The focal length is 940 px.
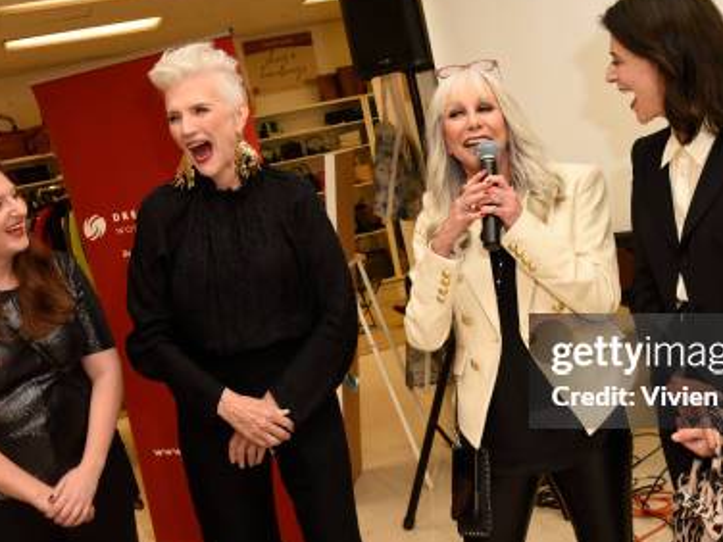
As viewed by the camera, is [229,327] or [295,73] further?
[295,73]

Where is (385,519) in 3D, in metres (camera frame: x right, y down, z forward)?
(0.11, 1.09, 4.15)

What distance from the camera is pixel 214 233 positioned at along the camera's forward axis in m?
2.26

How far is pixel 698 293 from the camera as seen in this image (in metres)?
1.75

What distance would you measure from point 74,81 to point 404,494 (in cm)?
234

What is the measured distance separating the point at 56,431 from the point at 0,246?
1.51 feet

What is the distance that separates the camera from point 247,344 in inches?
88.4

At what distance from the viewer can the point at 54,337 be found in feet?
7.58

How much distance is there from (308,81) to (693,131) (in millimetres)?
9956

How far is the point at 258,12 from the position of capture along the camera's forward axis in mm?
9618

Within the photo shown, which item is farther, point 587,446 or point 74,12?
point 74,12

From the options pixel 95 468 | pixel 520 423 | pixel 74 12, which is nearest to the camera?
pixel 520 423

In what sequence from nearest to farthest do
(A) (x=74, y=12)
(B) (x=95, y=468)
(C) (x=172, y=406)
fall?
(B) (x=95, y=468)
(C) (x=172, y=406)
(A) (x=74, y=12)

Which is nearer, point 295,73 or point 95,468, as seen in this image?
point 95,468

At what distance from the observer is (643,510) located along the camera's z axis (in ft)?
11.7

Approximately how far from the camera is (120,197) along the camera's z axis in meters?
3.61

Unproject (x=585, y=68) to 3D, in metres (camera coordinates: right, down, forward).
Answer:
(0.90, -0.81, 3.69)

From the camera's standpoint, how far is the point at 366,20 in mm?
4203

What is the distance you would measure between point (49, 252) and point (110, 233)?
48.8 inches

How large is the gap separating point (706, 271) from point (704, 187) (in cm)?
16

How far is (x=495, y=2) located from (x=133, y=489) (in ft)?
8.10

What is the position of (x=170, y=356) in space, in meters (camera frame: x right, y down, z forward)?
(-0.45, 0.20, 2.25)

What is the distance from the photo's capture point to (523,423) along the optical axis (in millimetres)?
1948
